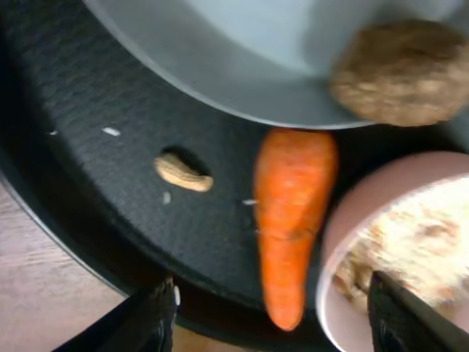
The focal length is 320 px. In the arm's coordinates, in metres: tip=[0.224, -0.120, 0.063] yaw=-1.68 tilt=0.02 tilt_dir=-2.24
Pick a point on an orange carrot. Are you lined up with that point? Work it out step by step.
Orange carrot: pixel (288, 231)
Where the gripper would land: (270, 206)
Offset right in the image ≈ 0.008 m
Offset up in the image ≈ -0.012 m
Image right, in the arm's axes = (cos(yaw), sin(yaw)) = (cos(-1.68), sin(-1.68)) = (-0.109, -0.994)
Image up, in the arm's axes = (-sin(yaw), cos(yaw)) = (0.994, -0.109)
Move = offset right × image right + offset up × image up = 0.008 × (-0.109, -0.994) + (-0.012) × (0.994, -0.109) = (-0.013, -0.007) m
New position = tip + move = (0.224, -0.120) + (-0.013, -0.007) = (0.211, -0.127) m
Distance to move = √((-0.013)² + (-0.007)²) = 0.015 m
Lined up (within 0.02 m)? 0.015 < 0.02, so yes
